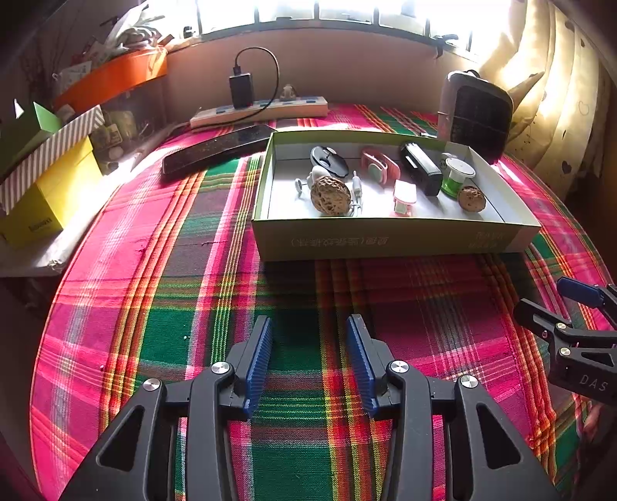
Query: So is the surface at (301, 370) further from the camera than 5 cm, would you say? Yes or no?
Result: Yes.
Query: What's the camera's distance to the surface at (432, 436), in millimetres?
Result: About 45 mm.
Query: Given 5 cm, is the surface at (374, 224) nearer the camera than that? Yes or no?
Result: No.
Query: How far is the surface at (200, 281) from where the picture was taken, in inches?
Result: About 5.8 in.
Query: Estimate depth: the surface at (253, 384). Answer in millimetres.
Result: About 76 mm.
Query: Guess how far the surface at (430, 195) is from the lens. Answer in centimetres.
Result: About 20.4 cm.
